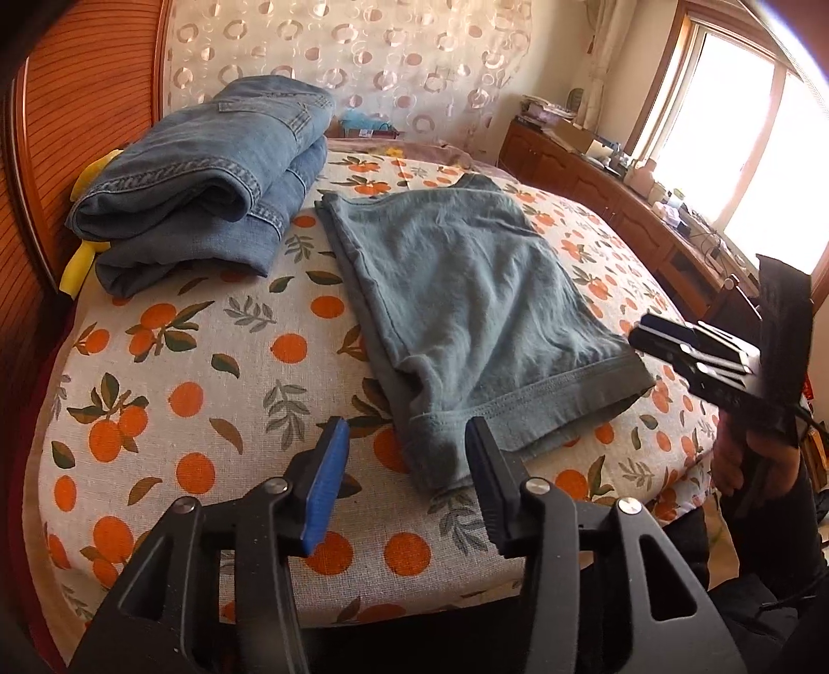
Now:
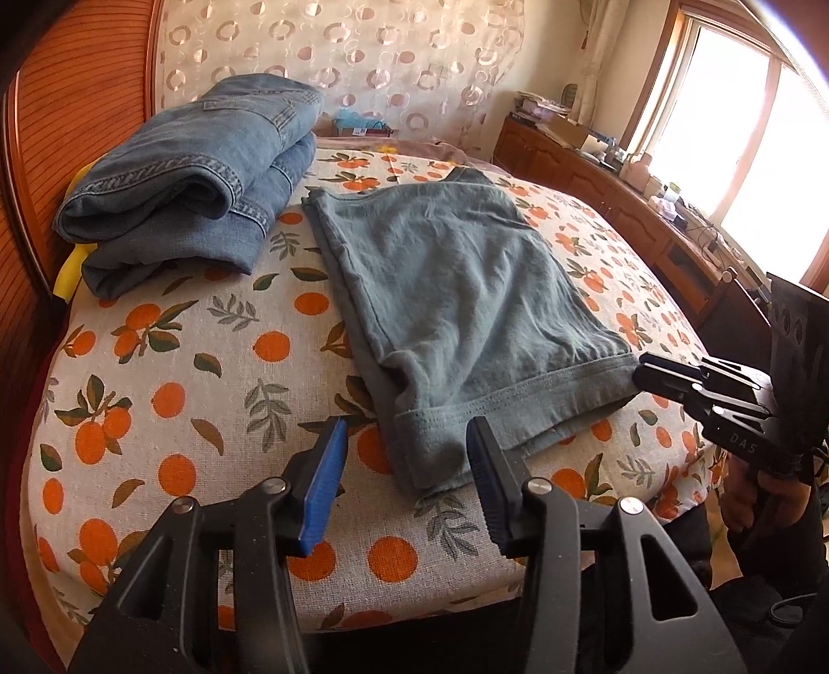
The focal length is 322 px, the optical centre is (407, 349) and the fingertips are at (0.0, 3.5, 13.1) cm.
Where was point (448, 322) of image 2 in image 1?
[461, 327]
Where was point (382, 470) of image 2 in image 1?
[398, 469]
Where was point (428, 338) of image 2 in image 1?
[441, 342]
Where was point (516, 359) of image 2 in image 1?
[520, 365]
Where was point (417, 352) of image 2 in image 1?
[432, 356]
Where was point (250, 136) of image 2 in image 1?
[268, 139]
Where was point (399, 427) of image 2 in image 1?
[413, 430]
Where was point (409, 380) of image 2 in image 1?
[424, 385]
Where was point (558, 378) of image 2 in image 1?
[561, 382]
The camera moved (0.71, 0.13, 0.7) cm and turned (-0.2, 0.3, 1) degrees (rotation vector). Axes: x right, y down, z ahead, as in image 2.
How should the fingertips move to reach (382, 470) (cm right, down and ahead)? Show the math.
In image 1: (398, 469)
Lens distortion: too large to triangulate
Depth ≈ 14.1 cm
Right of the camera ≈ -1.1 cm
Down from the camera ≈ 5.6 cm
From the fingertips = (right, down, depth) - fingertips = (-1.1, 5.6, 14.1) - (0.0, 3.5, 13.1) = (-1.1, 2.1, 1.0) cm
Would closing now pinch that exact spot? no
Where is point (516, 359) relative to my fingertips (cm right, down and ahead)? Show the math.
In image 1: (520, 365)
Lens distortion: small
Without the rotation = (520, 365) rotated by (0.2, -0.3, -1) degrees = (518, 362)
Disparity in y = 362 - 359 = 3 px, too small to triangulate
Depth ≈ 18.0 cm
Right of the camera ≈ 6.4 cm
Down from the camera ≈ 0.6 cm
From the fingertips = (right, down, depth) - fingertips = (6.4, 0.6, 18.0) - (0.0, 3.5, 13.1) = (6.4, -2.9, 4.9) cm
Would closing now pinch that exact spot? no
